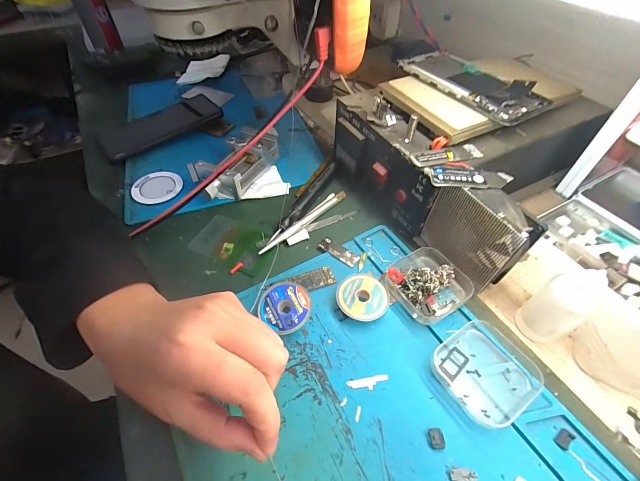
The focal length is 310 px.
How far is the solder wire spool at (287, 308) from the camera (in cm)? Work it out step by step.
Endpoints: (284, 281), (284, 335)
Real size ≈ 4.7 cm
Apparent size = 335 − 281 = 54 px
Depth = focal length × real size ÷ apparent size = 310 × 4.7 ÷ 54 = 27.0 cm
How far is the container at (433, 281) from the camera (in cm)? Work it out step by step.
Endpoints: (400, 258), (453, 312)
Real size ≈ 6.9 cm
Apparent size = √((453 − 400)² + (312 − 258)²) = 76 px
Depth = focal length × real size ÷ apparent size = 310 × 6.9 ÷ 76 = 28.1 cm
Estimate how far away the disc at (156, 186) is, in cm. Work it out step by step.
Endpoints: (131, 197), (182, 179)
Real size ≈ 6.6 cm
Apparent size = √((182 − 131)² + (197 − 179)²) = 54 px
Depth = focal length × real size ÷ apparent size = 310 × 6.6 ÷ 54 = 37.9 cm
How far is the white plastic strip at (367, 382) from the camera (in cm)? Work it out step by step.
Endpoints: (346, 385), (388, 376)
Real size ≈ 3.3 cm
Apparent size = √((388 − 346)² + (385 − 376)²) = 43 px
Depth = focal length × real size ÷ apparent size = 310 × 3.3 ÷ 43 = 23.8 cm
